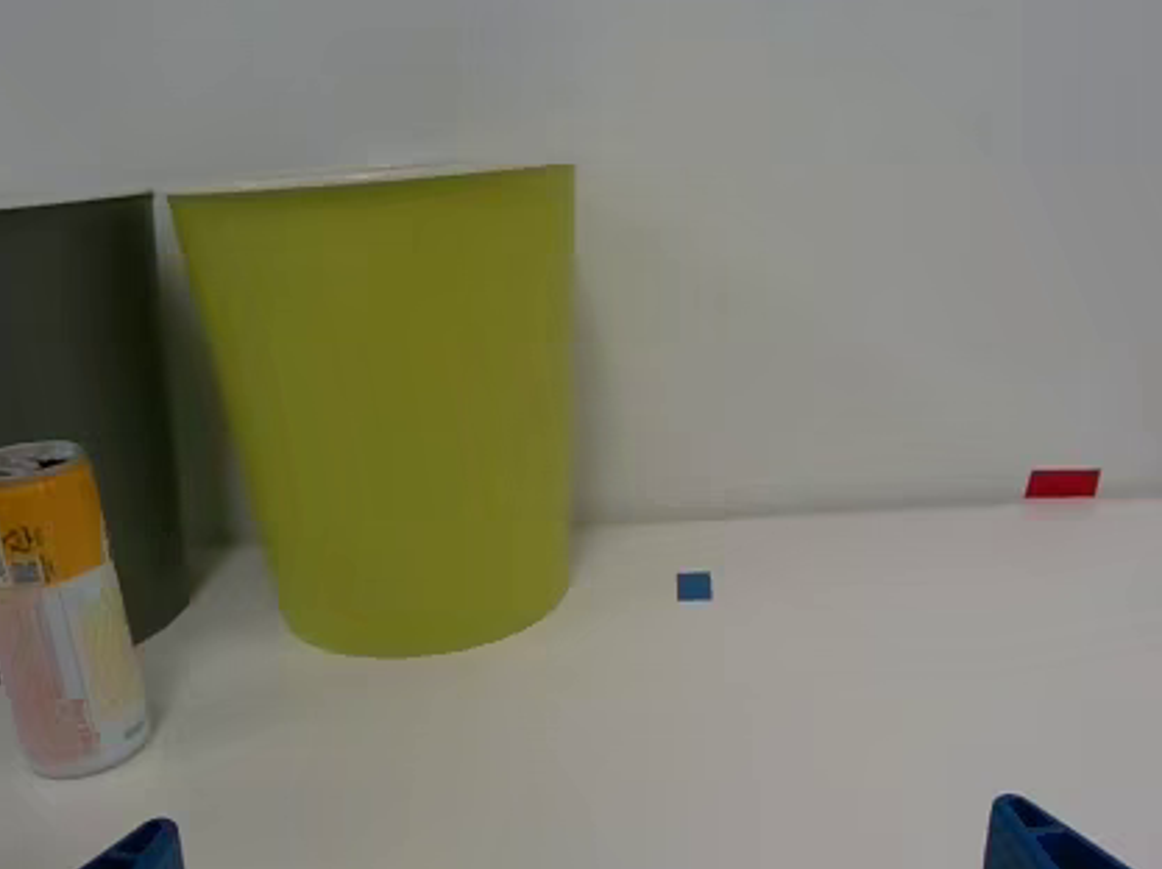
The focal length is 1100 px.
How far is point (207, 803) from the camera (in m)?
0.438
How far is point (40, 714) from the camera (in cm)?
44.4
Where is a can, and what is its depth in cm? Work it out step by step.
Pixel: (34, 541)
Edges: (10, 447), (100, 768)
Size in pixels = √((100 - 10)² + (768 - 447)²) = 333 px
True size ≈ 13.9 cm
Distance from the camera = focal length × true size / size in pixels = 1100 × 13.9 / 333 = 45.9 cm
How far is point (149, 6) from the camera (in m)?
0.602
